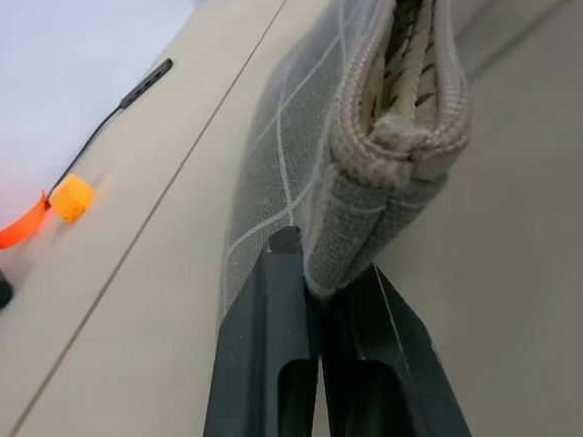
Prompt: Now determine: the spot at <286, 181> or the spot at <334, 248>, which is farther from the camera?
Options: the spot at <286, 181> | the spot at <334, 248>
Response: the spot at <286, 181>

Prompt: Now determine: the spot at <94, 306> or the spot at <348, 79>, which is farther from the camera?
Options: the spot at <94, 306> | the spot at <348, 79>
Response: the spot at <94, 306>

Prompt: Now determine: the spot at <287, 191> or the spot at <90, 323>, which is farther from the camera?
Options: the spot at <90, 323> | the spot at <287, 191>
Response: the spot at <90, 323>

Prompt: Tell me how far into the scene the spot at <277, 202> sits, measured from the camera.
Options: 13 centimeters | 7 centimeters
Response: 13 centimeters

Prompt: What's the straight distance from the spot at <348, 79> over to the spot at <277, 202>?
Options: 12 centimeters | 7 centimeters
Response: 7 centimeters

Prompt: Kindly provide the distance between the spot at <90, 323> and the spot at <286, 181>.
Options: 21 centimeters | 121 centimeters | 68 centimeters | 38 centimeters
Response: 21 centimeters

